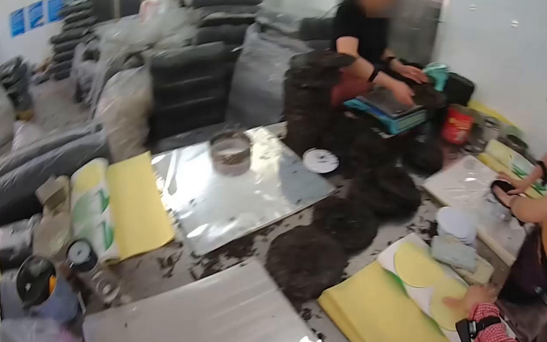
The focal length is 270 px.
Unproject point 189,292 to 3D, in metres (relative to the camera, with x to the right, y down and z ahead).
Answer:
(-0.205, 0.293, 0.580)

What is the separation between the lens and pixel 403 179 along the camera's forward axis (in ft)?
2.868

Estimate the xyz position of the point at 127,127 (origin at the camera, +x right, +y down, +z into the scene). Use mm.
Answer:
(-1072, -309, 1739)

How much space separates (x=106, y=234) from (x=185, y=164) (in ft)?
1.371

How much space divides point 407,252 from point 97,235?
0.880 meters

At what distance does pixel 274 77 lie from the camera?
2.036m

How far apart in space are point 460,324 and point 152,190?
0.982 metres

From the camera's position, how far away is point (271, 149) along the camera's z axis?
3.541 feet

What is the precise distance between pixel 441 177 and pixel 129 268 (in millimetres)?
1175

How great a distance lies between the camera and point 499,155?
1086 millimetres

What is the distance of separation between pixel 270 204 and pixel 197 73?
6.430ft

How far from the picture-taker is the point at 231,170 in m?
0.973

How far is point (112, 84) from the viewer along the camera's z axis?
70.70 inches

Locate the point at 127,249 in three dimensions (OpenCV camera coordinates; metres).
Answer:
(-0.411, 0.223, 0.653)

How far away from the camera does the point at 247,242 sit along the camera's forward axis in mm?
744

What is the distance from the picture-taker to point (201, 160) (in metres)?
1.011

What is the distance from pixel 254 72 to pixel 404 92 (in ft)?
4.725

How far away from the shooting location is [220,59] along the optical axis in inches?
92.13
